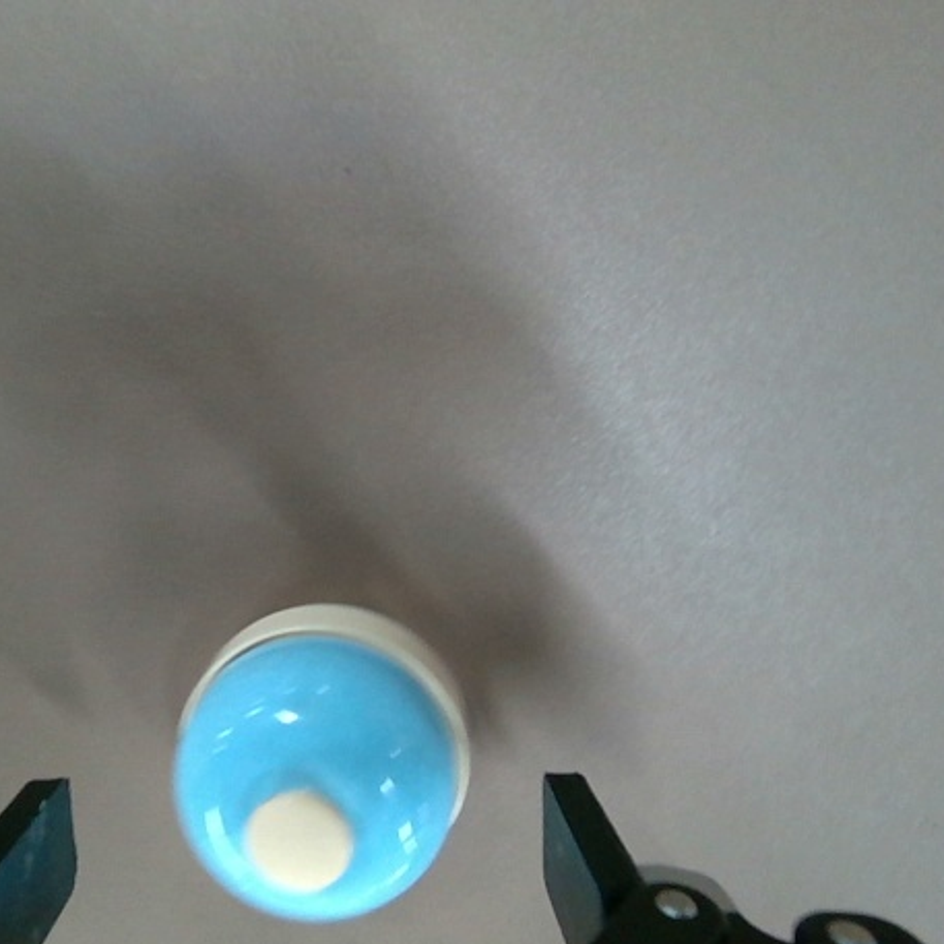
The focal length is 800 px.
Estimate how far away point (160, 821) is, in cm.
19.3
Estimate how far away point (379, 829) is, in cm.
14.4
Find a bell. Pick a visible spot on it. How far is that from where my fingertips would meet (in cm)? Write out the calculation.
Where the fingertips would meet: pixel (307, 790), depth ≈ 16.4 cm
Bell: pixel (321, 763), depth ≈ 14.3 cm
Ahead = object depth − fingertip depth = 14.3 − 16.4 = -2.1 cm
Right of the fingertips ≈ 0.4 cm
Down from the fingertips ≈ -1.2 cm
Distance = √(ahead² + right² + down²) = √((-2.1)² + 0.4² + (-1.2)²) = 2.5 cm
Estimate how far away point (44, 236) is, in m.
0.17
